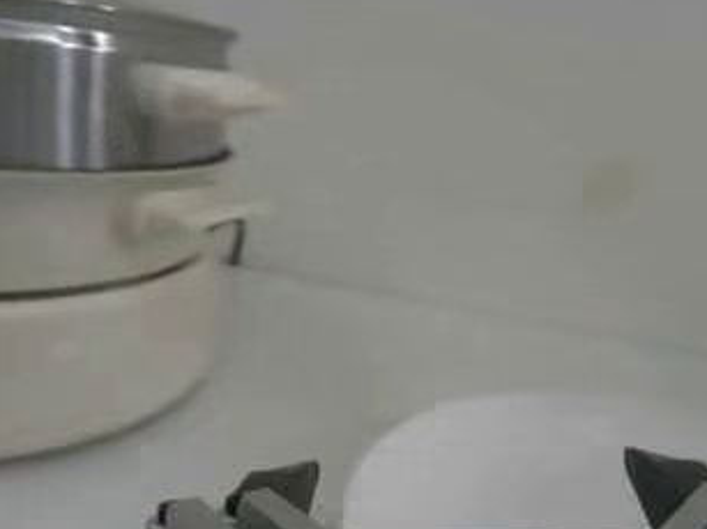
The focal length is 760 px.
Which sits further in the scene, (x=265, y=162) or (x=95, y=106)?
(x=265, y=162)

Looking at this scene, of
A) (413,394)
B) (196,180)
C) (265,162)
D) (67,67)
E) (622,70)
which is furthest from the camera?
(265,162)

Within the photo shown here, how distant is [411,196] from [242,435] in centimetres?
34.5

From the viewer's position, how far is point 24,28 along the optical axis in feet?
1.129

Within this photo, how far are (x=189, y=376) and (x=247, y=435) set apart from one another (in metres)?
0.052

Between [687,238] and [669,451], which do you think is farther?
[687,238]

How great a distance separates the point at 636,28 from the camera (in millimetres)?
654

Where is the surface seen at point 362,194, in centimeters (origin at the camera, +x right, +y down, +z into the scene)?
(1.1, -6.7, 74.1)

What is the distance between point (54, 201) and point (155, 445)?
0.147 m

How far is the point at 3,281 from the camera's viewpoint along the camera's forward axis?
0.369 meters

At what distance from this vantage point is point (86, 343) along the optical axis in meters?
0.396

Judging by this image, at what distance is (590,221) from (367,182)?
215 millimetres

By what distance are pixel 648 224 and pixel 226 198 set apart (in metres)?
0.422

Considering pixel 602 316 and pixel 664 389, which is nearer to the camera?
pixel 664 389

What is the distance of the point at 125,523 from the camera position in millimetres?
363

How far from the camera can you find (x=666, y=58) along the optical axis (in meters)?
0.651

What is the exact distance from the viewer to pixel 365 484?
35.9 cm

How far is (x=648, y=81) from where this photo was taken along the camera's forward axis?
0.659m

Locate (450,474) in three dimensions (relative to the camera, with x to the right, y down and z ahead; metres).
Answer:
(0.052, 0.112, 0.397)

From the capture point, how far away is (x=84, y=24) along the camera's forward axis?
1.178ft

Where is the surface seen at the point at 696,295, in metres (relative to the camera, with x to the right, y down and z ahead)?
(0.321, 0.029, 0.677)

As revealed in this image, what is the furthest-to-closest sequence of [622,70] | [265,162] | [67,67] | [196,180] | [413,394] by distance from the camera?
[265,162], [622,70], [413,394], [196,180], [67,67]

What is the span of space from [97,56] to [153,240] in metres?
0.098
